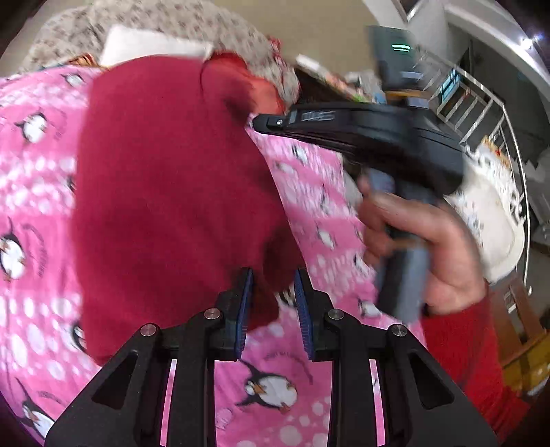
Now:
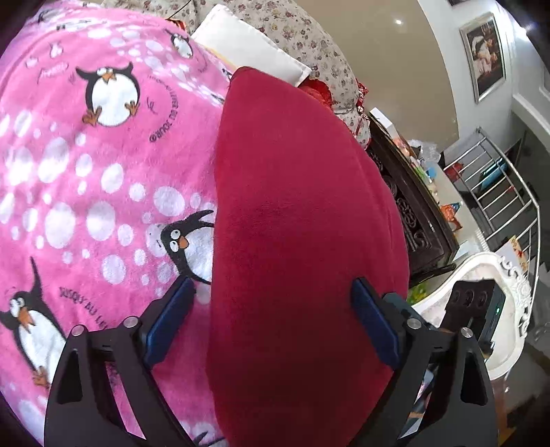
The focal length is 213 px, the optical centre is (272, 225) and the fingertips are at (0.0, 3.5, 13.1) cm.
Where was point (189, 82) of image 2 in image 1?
[78, 100]
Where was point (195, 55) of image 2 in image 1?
[84, 81]
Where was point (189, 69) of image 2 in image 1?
[80, 92]
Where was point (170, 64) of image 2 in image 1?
[65, 96]
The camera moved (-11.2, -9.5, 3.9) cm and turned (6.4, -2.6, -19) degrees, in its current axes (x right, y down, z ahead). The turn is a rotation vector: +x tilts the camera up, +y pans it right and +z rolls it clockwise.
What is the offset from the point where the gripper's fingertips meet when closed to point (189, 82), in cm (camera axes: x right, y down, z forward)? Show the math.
Match in image 1: (78, 100)
Lens distortion: too large to triangulate
Estimated depth ≈ 13.7 cm
Right of the camera ≈ -6.9 cm
Down from the camera ≈ -11.8 cm
Offset = (right, down, depth) − fingertips = (-6.9, -11.8, 13.7) − (0.0, 3.5, 13.1) = (-6.9, -15.3, 0.6) cm
Between the fingers? no
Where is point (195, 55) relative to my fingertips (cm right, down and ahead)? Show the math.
Match in image 1: (84, 81)
Lens distortion: too large to triangulate
Estimated depth ≈ 16.8 cm
Right of the camera ≈ -8.5 cm
Down from the camera ≈ -18.8 cm
Offset = (right, down, depth) − fingertips = (-8.5, -18.8, 16.8) − (0.0, 3.5, 13.1) = (-8.5, -22.3, 3.7) cm
Between the fingers? no
